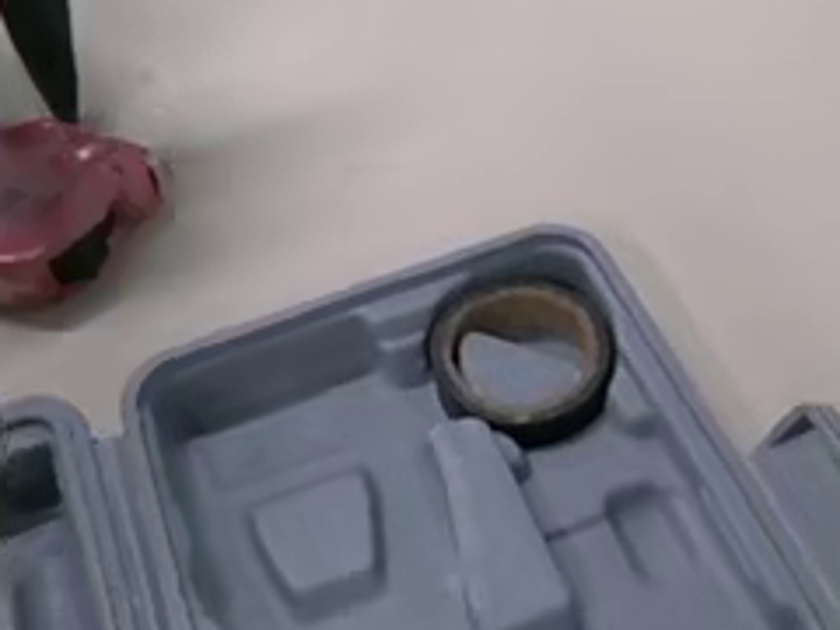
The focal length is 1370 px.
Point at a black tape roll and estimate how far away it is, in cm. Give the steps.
Pixel: (509, 313)
Endpoints: (432, 364), (614, 364)
Size in pixels = 614 - 432 = 182 px
True size ≈ 4.2 cm
Depth = focal length × true size / size in pixels = 1370 × 4.2 / 182 = 31.6 cm
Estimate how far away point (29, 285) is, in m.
0.373
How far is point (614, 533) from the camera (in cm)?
29.2
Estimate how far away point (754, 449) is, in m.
0.282
